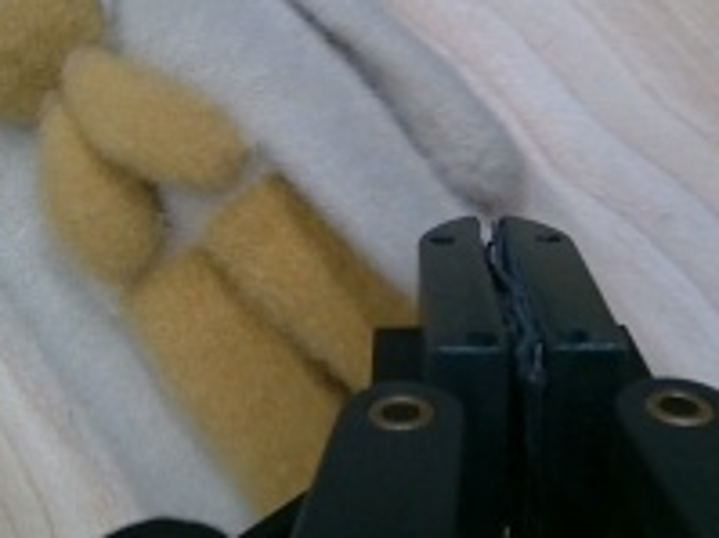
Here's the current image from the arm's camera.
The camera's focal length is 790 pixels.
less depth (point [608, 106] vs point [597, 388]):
point [597, 388]
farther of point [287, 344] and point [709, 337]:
point [709, 337]
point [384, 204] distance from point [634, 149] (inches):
3
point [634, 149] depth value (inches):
6
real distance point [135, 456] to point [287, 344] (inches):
2
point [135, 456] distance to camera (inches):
6
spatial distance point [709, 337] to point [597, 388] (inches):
3
